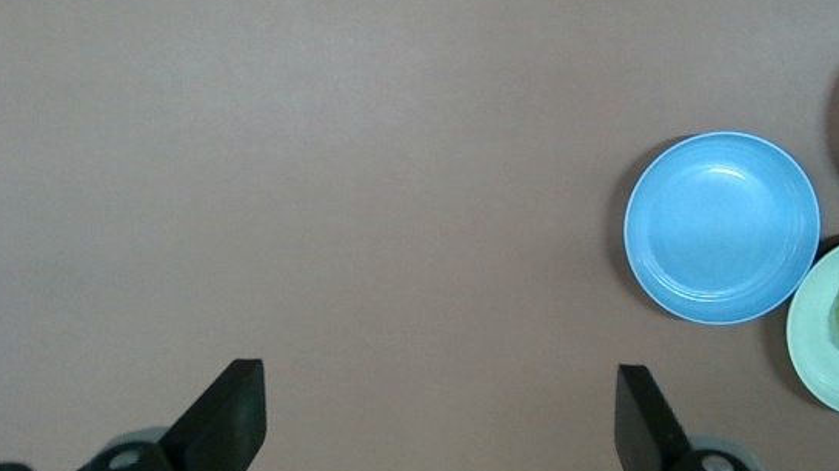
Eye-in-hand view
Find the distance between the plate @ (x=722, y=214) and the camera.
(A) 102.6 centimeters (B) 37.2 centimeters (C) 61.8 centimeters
(C) 61.8 centimeters
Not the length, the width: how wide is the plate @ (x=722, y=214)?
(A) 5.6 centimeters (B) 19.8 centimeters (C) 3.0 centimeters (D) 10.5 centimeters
(B) 19.8 centimeters
